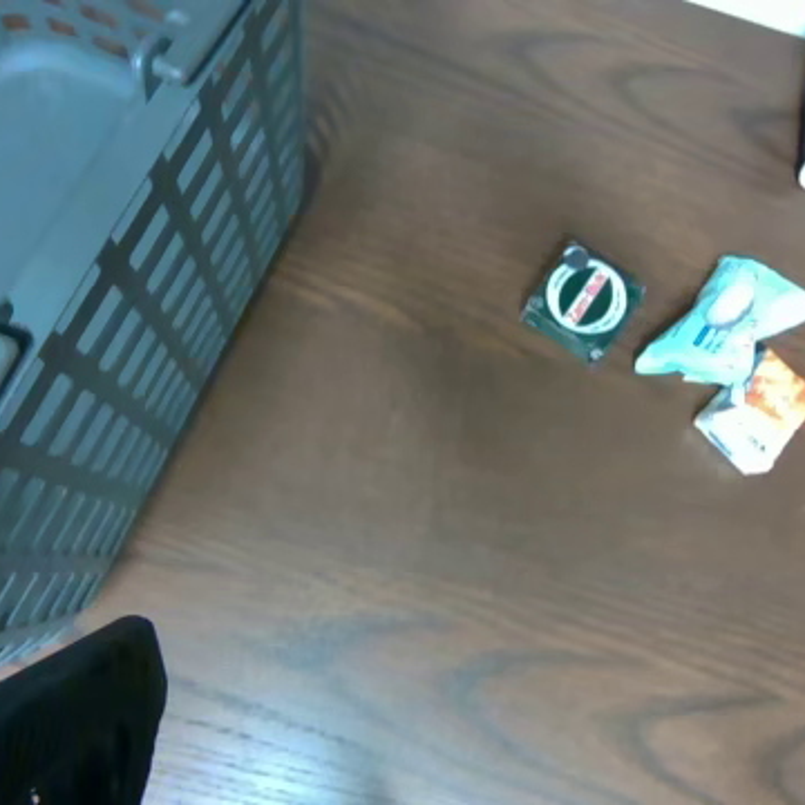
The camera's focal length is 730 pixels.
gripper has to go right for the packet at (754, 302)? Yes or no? Yes
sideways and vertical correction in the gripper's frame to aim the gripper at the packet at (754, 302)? Right: 16.8 cm and down: 8.4 cm
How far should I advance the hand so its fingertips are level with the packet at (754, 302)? Roughly 40.4 cm
